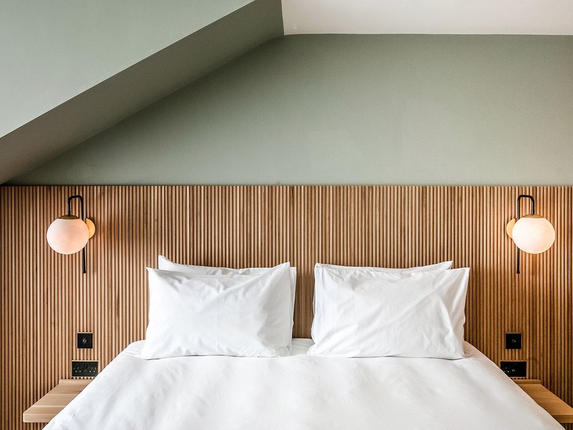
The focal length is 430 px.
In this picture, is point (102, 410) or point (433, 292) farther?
point (433, 292)

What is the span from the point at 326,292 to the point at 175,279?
30.9 inches

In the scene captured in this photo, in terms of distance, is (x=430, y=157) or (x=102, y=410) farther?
(x=430, y=157)

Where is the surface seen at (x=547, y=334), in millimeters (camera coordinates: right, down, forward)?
(1515, 692, 2523)

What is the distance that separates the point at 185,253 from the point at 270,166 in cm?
70

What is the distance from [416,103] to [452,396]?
159cm

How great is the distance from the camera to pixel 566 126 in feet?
8.35

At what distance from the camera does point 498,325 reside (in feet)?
8.22

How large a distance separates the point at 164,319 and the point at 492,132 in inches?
82.7

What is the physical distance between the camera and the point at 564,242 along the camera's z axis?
8.28 ft

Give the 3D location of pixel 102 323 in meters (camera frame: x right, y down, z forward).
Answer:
(-1.05, 0.62, 2.41)

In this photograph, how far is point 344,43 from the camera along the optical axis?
249 cm

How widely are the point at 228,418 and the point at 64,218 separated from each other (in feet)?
4.48

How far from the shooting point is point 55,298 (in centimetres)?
240

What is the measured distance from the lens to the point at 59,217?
224cm

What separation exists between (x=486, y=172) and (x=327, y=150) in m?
0.93

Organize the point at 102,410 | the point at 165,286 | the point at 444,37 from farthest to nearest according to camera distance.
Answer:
1. the point at 444,37
2. the point at 165,286
3. the point at 102,410

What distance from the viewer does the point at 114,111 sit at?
7.36 ft

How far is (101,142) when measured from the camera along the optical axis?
2.43 meters

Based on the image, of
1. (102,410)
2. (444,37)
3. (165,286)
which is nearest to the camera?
(102,410)

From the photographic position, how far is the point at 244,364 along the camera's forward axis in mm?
1974

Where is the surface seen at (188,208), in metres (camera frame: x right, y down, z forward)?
(-0.57, -0.04, 2.43)

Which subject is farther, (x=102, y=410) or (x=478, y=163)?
(x=478, y=163)
